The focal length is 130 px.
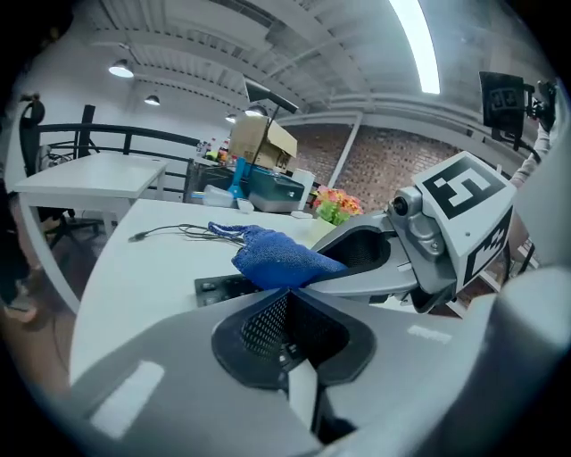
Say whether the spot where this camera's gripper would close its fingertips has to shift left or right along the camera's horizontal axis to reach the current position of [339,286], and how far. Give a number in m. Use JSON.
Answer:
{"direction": "right", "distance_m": 0.035}

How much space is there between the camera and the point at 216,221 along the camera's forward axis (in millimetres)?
316

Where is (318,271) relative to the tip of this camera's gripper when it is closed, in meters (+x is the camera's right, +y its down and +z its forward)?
(0.020, -0.012, 0.005)

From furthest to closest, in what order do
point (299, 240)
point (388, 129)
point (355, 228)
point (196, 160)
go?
point (388, 129) > point (196, 160) > point (299, 240) > point (355, 228)

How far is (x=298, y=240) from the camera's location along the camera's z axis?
15.99 inches

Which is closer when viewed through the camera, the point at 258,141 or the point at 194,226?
the point at 194,226

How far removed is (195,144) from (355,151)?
7.995 feet

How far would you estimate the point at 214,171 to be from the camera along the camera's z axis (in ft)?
1.658

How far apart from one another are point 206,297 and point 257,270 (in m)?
0.084

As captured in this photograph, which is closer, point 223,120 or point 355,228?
point 355,228

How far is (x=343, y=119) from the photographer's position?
2.226 meters

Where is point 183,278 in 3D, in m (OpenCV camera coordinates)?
(-0.142, 0.073, 0.151)

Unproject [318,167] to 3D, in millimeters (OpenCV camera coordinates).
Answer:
(682, -1241, 2714)

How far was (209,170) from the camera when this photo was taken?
487 millimetres

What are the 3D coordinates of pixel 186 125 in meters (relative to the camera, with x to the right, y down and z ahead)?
(-2.890, -2.890, 2.818)

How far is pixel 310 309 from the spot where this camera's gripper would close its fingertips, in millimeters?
34

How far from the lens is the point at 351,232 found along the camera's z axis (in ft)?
0.458

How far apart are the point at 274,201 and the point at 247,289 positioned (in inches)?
15.88

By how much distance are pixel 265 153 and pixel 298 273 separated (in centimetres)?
86.9

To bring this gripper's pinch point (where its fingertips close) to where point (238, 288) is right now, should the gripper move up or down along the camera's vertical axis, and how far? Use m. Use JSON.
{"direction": "down", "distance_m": 0.024}

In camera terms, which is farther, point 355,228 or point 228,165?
point 228,165

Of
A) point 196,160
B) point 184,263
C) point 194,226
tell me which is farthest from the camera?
point 196,160

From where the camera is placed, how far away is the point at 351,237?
142 millimetres

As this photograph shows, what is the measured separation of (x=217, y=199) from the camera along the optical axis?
0.387 meters

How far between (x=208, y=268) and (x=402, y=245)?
0.245 meters

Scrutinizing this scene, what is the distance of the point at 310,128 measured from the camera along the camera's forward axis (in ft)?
9.516

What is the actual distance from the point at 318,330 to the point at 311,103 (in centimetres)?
423.3
